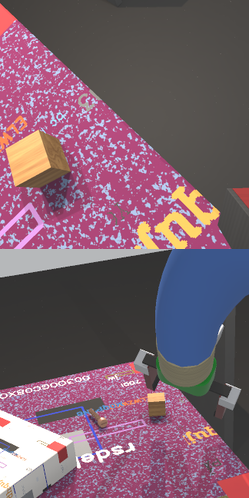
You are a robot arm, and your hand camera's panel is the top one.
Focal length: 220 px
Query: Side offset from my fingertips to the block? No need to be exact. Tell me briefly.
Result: Probably 4 cm to the left.
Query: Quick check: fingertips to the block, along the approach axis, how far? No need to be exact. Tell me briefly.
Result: About 5 cm along the axis.
